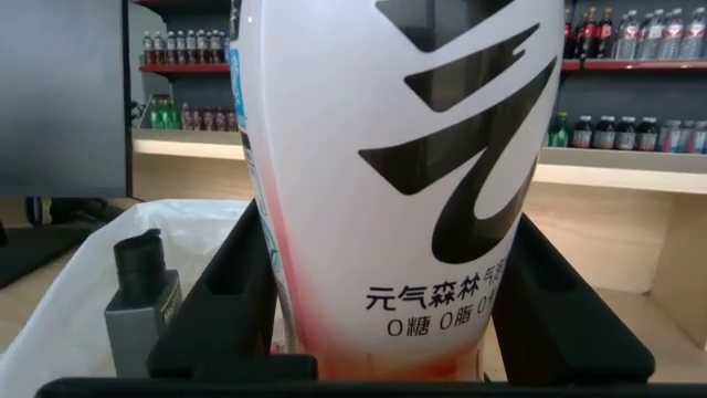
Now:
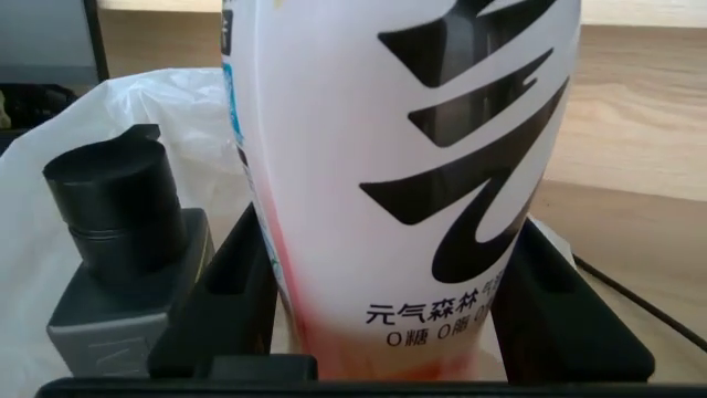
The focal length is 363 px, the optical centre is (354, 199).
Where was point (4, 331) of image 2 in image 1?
[73, 327]
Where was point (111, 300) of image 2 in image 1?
[130, 299]
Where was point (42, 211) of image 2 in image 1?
[97, 270]
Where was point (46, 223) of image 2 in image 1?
[98, 276]
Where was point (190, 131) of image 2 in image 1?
[177, 231]
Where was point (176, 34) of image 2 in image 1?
[183, 162]
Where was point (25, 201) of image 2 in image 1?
[91, 265]
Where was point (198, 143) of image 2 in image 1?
[181, 237]
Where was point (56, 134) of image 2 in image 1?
[109, 232]
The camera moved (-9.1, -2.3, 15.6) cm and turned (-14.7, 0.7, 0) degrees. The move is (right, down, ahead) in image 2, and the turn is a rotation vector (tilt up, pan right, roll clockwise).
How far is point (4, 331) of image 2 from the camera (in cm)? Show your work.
Match in image 1: (73, 327)
Lens distortion: small
With the camera's turn undone = (73, 327) rotated by (14.7, -0.7, 0) degrees = (81, 230)
Disparity in y = 230 − 331 = -101 px
Pixels from centre = 230 − 199 = 31 px
Depth = (focal length × move down − pixels from centre × move ahead) ÷ disparity = (363 × (-2.3) − 31 × 15.6) ÷ (-101) = (-834.9 − 483.6) ÷ (-101) = -1318.5 ÷ (-101) = 13.1 cm
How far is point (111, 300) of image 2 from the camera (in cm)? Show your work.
Match in image 1: (130, 299)
Lens distortion: small
With the camera's turn undone = (130, 299) rotated by (14.7, -0.7, 0) degrees = (132, 204)
Disparity in y = 204 − 300 = -96 px
Pixels from centre = 204 − 199 = 5 px
Depth = (focal length × move down − pixels from centre × move ahead) ÷ disparity = (363 × (-2.3) − 5 × 15.6) ÷ (-96) = (-834.9 − 78) ÷ (-96) = -912.9 ÷ (-96) = 9.5 cm
